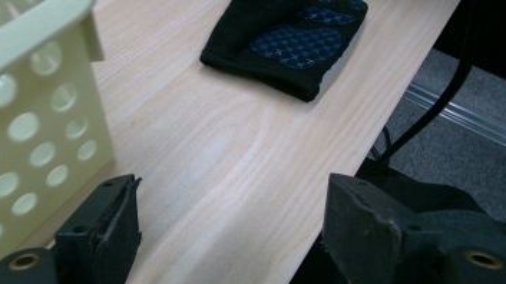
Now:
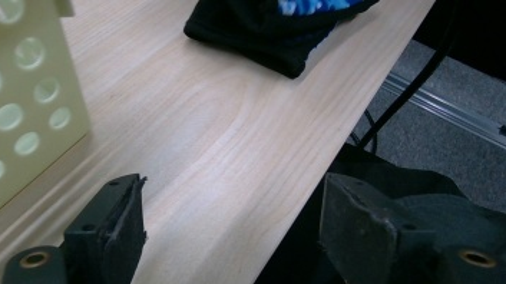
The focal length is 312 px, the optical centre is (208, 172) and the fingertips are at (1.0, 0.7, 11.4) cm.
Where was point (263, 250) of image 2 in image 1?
[281, 275]
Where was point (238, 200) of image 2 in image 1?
[257, 225]
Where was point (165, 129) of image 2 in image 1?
[185, 155]
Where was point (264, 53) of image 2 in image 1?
[279, 78]
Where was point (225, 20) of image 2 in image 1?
[240, 47]
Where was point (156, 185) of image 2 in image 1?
[178, 211]
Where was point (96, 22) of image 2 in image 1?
[117, 49]
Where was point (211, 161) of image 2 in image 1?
[229, 187]
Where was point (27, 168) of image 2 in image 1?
[56, 197]
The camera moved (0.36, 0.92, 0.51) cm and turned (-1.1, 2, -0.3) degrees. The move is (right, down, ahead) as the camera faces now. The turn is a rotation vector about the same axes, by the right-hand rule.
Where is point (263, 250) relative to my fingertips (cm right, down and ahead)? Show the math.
Match in image 1: (281, 275)
Lens distortion: small
Corrected for the turn = (281, 275) rotated by (1.1, -2, 0.3) degrees = (269, 268)
Parallax in y = 268 - 250 = 18 px
Pixels from centre = 268 - 172 = 96 px
Depth = (focal length * move down - pixels from centre * move ahead) / parallax = (312 * 0.92 - 96 * 0.51) / 18 = (287.04 - 48.96) / 18 = 238.08 / 18 = 13.2 cm
Right of the camera = (x - centre x) * depth / focal length = (263 - 208) * 13.2 / 312 = 2.3 cm
Down from the camera = (y - centre y) * depth / focal length = (250 - 172) * 13.2 / 312 = 3.3 cm
From the fingertips = (right, down, depth) - fingertips = (2.3, 3.3, 13.2) - (1.0, 0.7, 11.4) = (1.3, 2.6, 1.8) cm
Between the fingers? no
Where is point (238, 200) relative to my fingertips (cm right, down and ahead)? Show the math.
Match in image 1: (257, 225)
Lens distortion: small
Corrected for the turn = (257, 225) rotated by (1.1, -2, 0.3) degrees = (246, 219)
Parallax in y = 219 - 200 = 19 px
Pixels from centre = 219 - 172 = 47 px
Depth = (focal length * move down - pixels from centre * move ahead) / parallax = (312 * 0.92 - 47 * 0.51) / 19 = (287.04 - 23.97) / 19 = 263.07 / 19 = 13.8 cm
Right of the camera = (x - centre x) * depth / focal length = (238 - 208) * 13.8 / 312 = 1.3 cm
Down from the camera = (y - centre y) * depth / focal length = (200 - 172) * 13.8 / 312 = 1.2 cm
From the fingertips = (right, down, depth) - fingertips = (1.3, 1.2, 13.8) - (1.0, 0.7, 11.4) = (0.3, 0.5, 2.4) cm
Between the fingers? no
